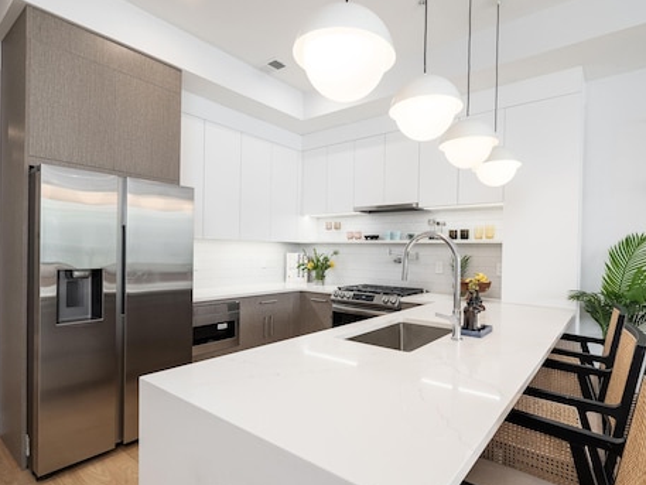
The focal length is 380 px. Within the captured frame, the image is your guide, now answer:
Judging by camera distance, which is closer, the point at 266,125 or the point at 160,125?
the point at 160,125

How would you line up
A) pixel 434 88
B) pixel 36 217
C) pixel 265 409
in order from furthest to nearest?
pixel 36 217, pixel 434 88, pixel 265 409

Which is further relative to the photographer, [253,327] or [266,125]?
[266,125]

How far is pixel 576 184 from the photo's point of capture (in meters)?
2.81

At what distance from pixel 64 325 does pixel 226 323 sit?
1.40 m

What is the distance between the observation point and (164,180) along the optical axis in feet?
9.36

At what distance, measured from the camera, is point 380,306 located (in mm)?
3386

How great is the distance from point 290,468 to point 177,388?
0.50 m

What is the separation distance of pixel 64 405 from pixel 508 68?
12.3 feet

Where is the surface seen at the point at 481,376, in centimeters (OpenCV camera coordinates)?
(52, 44, 121)

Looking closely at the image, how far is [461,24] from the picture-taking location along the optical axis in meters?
2.85

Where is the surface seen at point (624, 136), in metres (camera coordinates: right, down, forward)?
(2.34, -0.82, 2.88)

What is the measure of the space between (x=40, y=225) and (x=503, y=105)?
3405 millimetres

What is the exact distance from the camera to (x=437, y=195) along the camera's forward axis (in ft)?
11.6

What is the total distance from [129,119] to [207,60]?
0.95 meters

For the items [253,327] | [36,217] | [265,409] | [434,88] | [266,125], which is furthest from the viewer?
[266,125]

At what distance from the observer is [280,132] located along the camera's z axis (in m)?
4.43

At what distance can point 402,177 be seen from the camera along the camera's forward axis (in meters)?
3.78

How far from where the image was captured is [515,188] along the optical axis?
3073 millimetres

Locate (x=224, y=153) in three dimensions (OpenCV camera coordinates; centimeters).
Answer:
(-99, -89, 386)

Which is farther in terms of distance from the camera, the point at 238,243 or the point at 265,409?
the point at 238,243

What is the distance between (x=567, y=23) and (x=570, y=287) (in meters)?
1.86

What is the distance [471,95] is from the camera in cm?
334
